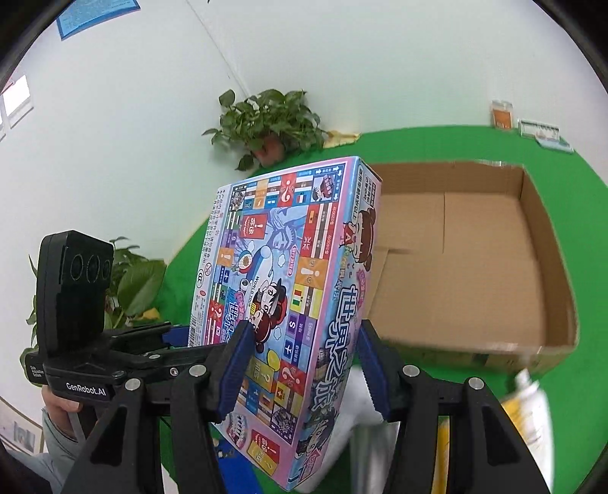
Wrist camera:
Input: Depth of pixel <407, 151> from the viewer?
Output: 598 mm
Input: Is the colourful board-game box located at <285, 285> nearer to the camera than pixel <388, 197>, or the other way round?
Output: The colourful board-game box located at <285, 285>
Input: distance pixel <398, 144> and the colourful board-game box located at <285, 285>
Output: 744 mm
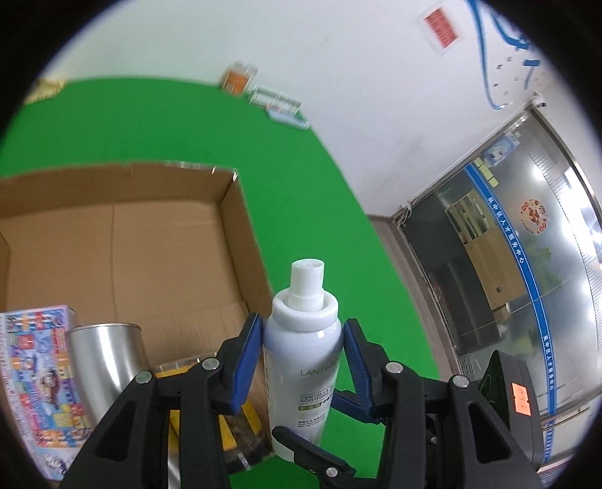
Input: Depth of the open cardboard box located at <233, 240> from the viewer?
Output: 297 mm
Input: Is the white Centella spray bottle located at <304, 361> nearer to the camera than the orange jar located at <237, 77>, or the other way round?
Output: The white Centella spray bottle
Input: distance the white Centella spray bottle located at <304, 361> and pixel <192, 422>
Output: 61 mm
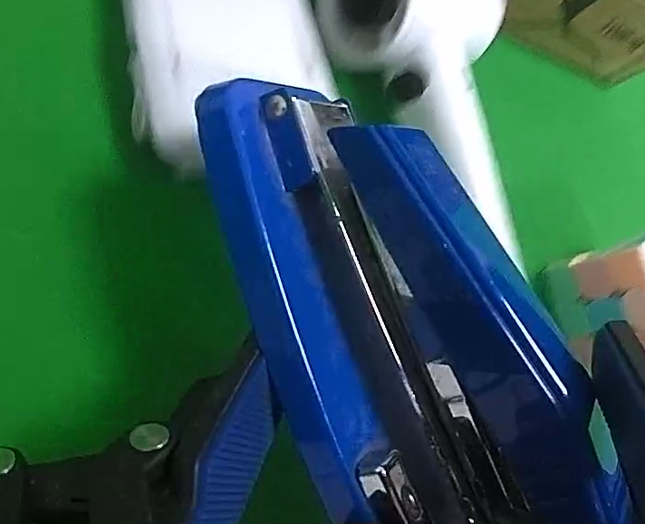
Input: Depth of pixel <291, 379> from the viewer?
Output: 103 mm
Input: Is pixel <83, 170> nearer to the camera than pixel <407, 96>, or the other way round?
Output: Pixel <83, 170>
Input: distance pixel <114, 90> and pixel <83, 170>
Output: 28 mm
